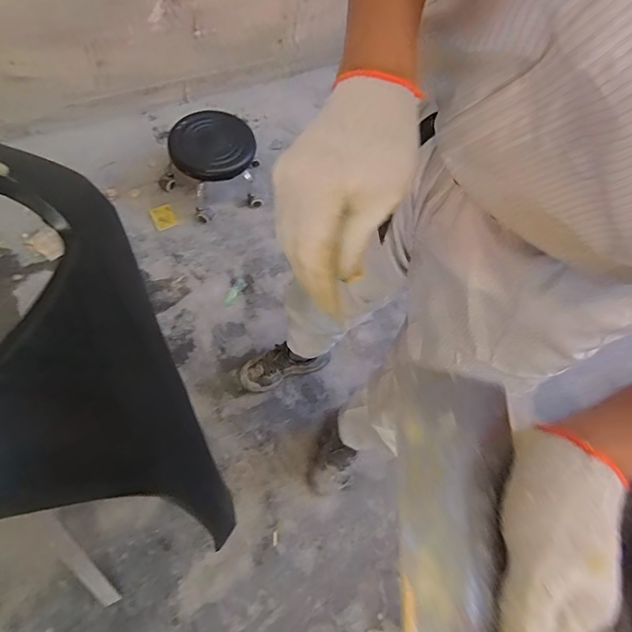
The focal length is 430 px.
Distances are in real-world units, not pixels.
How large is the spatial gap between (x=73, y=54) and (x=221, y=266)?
88.4 cm

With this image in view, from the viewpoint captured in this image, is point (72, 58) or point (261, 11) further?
point (261, 11)

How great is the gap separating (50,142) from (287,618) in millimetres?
1726

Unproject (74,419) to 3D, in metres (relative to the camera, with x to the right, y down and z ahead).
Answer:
(-0.243, 0.104, 0.403)

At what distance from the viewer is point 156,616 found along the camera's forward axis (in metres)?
0.972

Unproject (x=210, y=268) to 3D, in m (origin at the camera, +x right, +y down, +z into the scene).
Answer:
(-0.365, -0.159, 1.413)

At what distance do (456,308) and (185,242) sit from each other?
1133mm

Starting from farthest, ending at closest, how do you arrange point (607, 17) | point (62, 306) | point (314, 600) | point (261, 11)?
point (261, 11) → point (314, 600) → point (62, 306) → point (607, 17)

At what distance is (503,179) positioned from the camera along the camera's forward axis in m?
0.338

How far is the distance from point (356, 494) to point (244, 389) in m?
0.424

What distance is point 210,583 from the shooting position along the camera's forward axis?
1.020 meters

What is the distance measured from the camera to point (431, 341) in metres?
0.579

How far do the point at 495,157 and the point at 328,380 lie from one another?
1.021 m

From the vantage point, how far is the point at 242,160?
54.56 inches

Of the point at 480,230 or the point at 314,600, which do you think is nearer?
the point at 480,230

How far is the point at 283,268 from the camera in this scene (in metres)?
1.451

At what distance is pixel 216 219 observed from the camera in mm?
1483

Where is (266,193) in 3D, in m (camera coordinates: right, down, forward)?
(-0.190, -0.453, 1.567)

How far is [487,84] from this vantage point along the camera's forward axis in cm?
31.8

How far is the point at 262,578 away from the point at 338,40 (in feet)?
6.634

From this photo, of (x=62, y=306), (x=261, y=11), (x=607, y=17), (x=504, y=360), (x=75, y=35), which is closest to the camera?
(x=607, y=17)

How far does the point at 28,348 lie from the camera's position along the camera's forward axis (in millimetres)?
364

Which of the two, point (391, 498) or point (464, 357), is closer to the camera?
point (464, 357)
